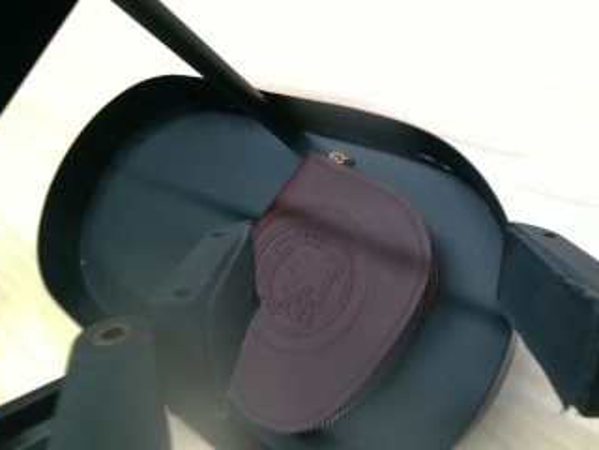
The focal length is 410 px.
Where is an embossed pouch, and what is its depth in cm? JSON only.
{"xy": [339, 282], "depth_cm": 16.0}
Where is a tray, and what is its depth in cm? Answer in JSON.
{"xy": [133, 216], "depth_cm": 26.8}
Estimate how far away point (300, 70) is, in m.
0.251
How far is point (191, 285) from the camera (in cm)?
7.3
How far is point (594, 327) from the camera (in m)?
0.069
